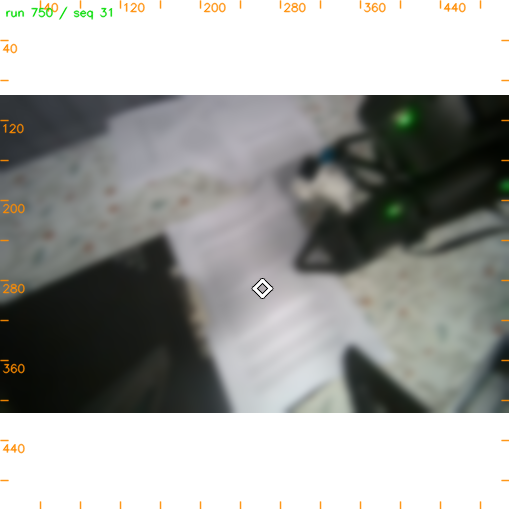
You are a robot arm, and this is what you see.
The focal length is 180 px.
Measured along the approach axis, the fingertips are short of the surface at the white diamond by 0.171 m.
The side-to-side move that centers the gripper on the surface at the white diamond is 0.015 m right.
